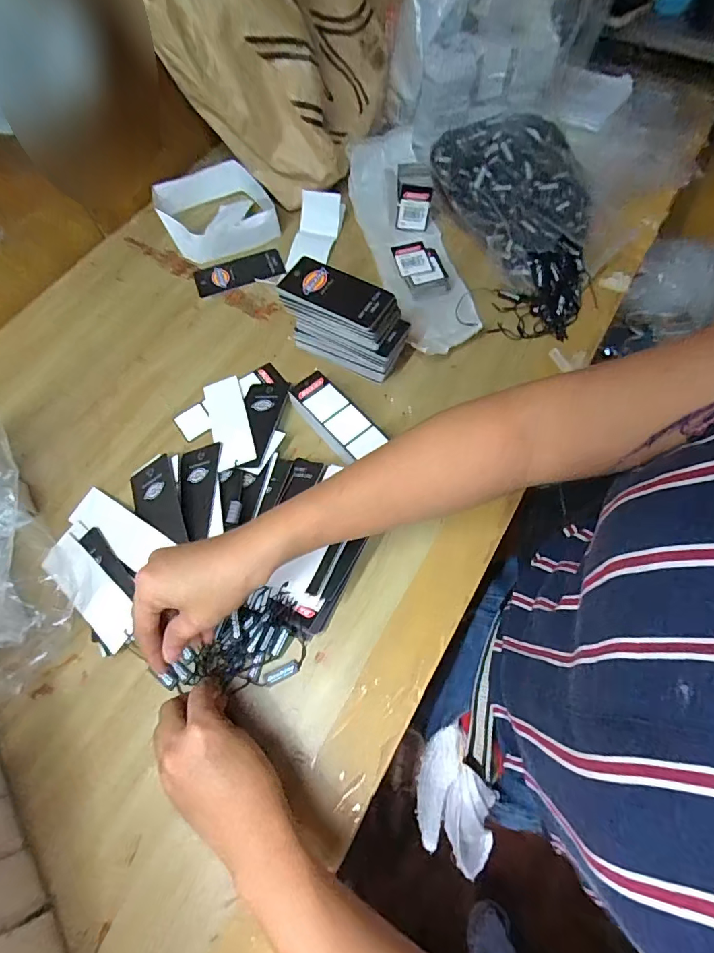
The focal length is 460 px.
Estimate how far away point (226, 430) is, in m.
0.464
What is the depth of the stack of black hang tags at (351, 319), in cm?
47.7
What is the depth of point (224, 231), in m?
0.567
